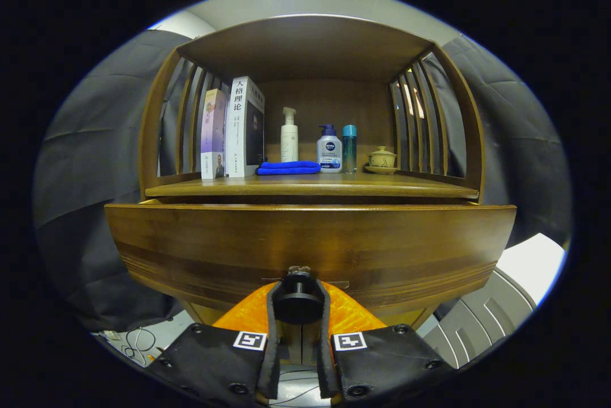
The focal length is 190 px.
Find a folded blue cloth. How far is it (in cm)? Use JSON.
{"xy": [288, 168], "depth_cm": 38.6}
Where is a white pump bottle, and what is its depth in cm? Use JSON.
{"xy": [289, 136], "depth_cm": 41.8}
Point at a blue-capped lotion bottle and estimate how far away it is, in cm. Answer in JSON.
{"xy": [329, 149], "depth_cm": 41.6}
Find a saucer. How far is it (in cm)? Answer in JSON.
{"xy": [382, 170], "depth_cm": 43.1}
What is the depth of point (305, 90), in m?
0.462
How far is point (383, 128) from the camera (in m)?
0.481
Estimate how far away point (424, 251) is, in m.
0.134
